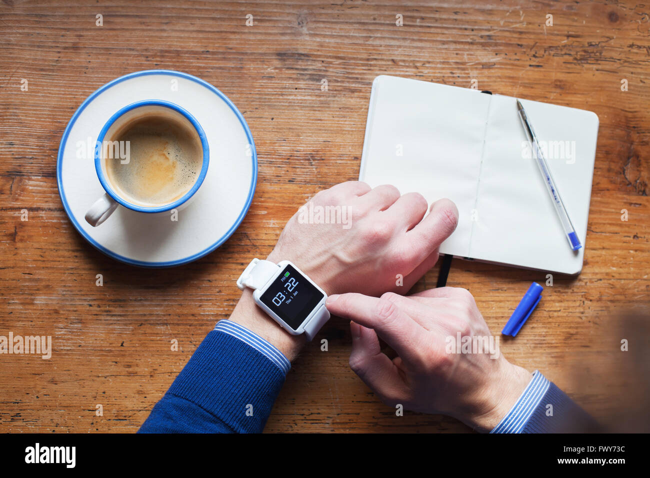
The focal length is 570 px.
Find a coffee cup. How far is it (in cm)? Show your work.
Position in the image: (149, 159)
Endpoints: (89, 223), (190, 115)
Size in pixels = √((190 − 89)² + (223 − 115)²) = 148 px
Actual size ≈ 11.6 cm
Distance = focal length × actual size ÷ size in pixels = 570 × 11.6 ÷ 148 = 44.7 cm
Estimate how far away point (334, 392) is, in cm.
49.3
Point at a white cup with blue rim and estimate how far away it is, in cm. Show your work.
Position in the image: (123, 157)
Endpoints: (89, 223), (186, 111)
Size in pixels = √((186 − 89)² + (223 − 111)²) = 148 px
Actual size ≈ 11.2 cm
Distance = focal length × actual size ÷ size in pixels = 570 × 11.2 ÷ 148 = 43.1 cm
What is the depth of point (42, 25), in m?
0.493
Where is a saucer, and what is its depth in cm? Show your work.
Position in the image: (207, 200)
Endpoints: (58, 181), (255, 167)
Size in pixels = √((255 − 58)² + (181 − 167)²) = 197 px
Actual size ≈ 16.2 cm
Distance = focal length × actual size ÷ size in pixels = 570 × 16.2 ÷ 197 = 46.9 cm
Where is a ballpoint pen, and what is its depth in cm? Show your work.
Position in the image: (549, 180)
Endpoints: (517, 101), (576, 249)
Size in pixels = √((576 − 517)² + (249 − 101)²) = 159 px
Actual size ≈ 14.0 cm
Distance = focal length × actual size ÷ size in pixels = 570 × 14.0 ÷ 159 = 50.2 cm
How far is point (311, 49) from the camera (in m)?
0.504
